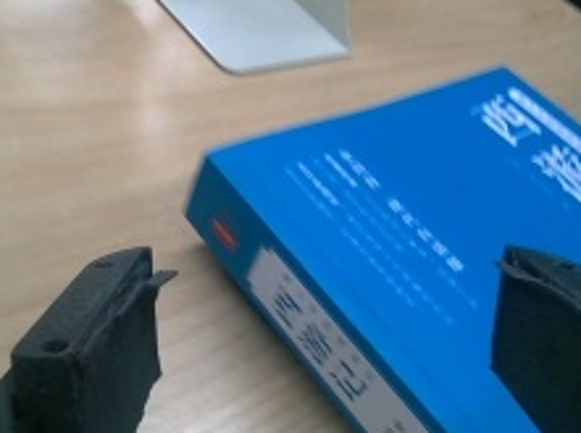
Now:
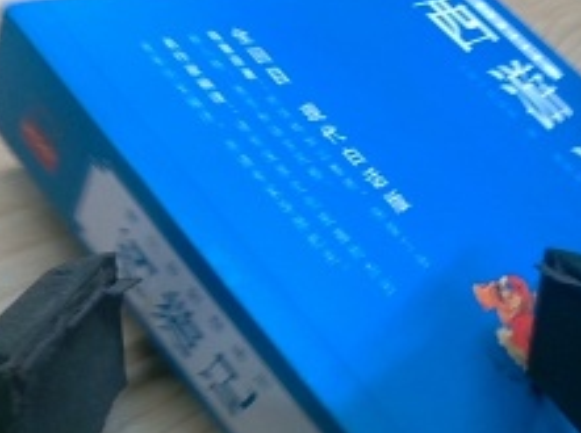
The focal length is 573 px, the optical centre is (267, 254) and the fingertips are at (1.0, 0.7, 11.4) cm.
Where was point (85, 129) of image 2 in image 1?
[257, 226]
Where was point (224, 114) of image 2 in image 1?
[339, 212]
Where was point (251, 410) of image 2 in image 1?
[362, 396]
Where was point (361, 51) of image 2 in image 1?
[431, 155]
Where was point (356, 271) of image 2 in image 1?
[427, 310]
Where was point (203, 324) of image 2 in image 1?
[332, 342]
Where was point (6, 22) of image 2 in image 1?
[206, 163]
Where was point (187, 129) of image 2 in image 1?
[317, 222]
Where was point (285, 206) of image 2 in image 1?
[380, 269]
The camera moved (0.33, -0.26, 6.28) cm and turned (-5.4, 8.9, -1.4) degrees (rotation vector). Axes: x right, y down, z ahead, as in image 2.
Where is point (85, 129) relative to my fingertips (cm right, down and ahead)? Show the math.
Match in image 1: (257, 226)
Lens distortion: small
With the camera's turn undone = (257, 226) rotated by (5.4, -8.9, 1.4) degrees = (168, 169)
Shift in x = 168 - 85 = 83 px
Pixels from centre = 168 - 267 = -99 px
Depth = (focal length * move right - pixels from centre * move ahead) / shift = (573 * 0.33 - (-99) * 6.28) / 83 = (189.09 - (-621.72)) / 83 = 810.81 / 83 = 9.8 cm
Right of the camera = (x - centre x) * depth / focal length = (85 - 267) * 9.8 / 573 = -3.1 cm
Down from the camera = (y - centre y) * depth / focal length = (129 - 254) * 9.8 / 573 = -2.1 cm
Offset = (right, down, depth) - fingertips = (-3.1, -2.1, 9.8) - (1.0, 0.7, 11.4) = (-4.1, -2.8, -1.6) cm
Would the fingertips close on that exact spot? no
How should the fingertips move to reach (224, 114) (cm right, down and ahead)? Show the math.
Match in image 1: (339, 212)
Lens distortion: small
With the camera's turn undone = (339, 212) rotated by (5.4, -8.9, 1.4) degrees = (252, 158)
Shift in y = 158 - 114 = 44 px
Pixels from centre = 158 - 254 = -96 px
Depth = (focal length * move down - pixels from centre * move ahead) / shift = (573 * (-0.26) - (-96) * 6.28) / 44 = (-148.98 - (-602.88)) / 44 = 453.9 / 44 = 10.3 cm
Right of the camera = (x - centre x) * depth / focal length = (224 - 267) * 10.3 / 573 = -0.8 cm
Down from the camera = (y - centre y) * depth / focal length = (114 - 254) * 10.3 / 573 = -2.5 cm
Offset = (right, down, depth) - fingertips = (-0.8, -2.5, 10.3) - (1.0, 0.7, 11.4) = (-1.8, -3.2, -1.1) cm
Would the fingertips close on that exact spot? no
